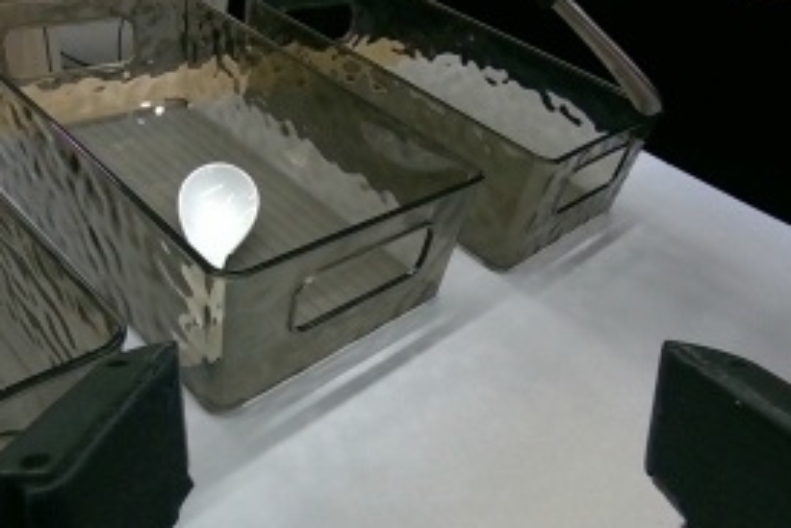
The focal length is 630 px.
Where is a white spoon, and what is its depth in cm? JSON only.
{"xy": [217, 194], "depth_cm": 34.0}
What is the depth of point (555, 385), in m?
0.315
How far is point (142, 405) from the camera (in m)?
0.081
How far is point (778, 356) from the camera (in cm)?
37.2
